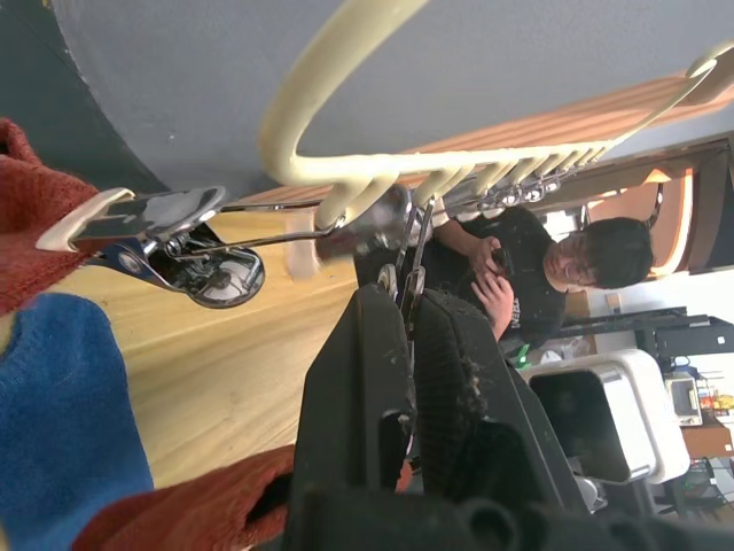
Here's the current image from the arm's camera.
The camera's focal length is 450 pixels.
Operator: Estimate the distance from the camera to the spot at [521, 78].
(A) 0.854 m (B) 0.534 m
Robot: (B)
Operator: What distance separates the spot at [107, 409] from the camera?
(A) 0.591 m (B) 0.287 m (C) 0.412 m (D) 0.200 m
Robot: (B)
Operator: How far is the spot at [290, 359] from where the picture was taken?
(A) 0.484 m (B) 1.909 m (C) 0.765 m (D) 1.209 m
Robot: (A)
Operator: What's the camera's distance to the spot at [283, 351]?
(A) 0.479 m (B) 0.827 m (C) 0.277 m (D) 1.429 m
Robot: (A)
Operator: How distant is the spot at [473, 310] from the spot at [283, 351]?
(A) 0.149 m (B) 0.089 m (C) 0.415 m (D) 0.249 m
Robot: (C)
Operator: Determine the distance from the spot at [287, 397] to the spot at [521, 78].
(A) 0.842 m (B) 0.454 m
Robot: (B)
